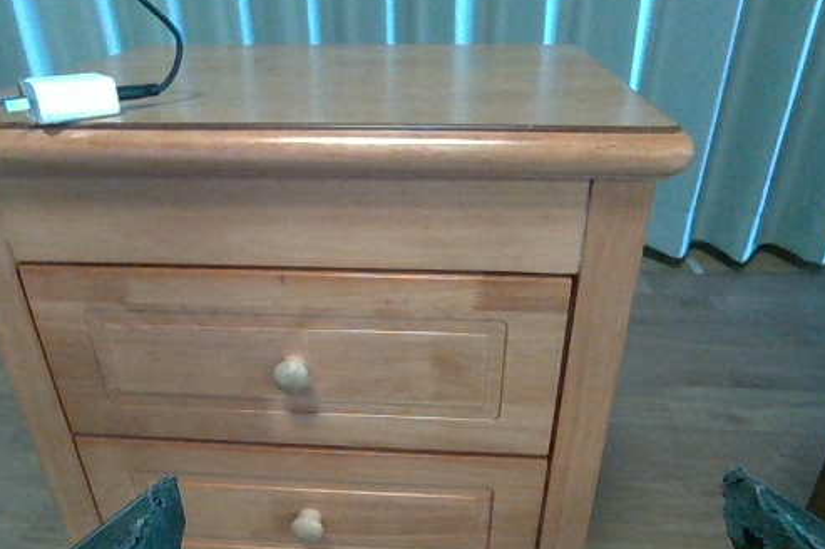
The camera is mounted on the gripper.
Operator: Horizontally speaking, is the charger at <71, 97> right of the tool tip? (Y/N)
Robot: N
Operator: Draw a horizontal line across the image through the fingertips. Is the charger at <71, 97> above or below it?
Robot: In the image, the charger at <71, 97> is above the fingertips.
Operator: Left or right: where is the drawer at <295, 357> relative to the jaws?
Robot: Left, that's it.
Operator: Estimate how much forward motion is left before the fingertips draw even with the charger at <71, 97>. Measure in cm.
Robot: About 33 cm along the axis.
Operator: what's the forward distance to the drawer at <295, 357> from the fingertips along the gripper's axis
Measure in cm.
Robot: Something like 33 cm.
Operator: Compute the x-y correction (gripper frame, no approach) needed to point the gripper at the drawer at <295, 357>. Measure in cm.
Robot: Shift 8 cm left and 17 cm down.
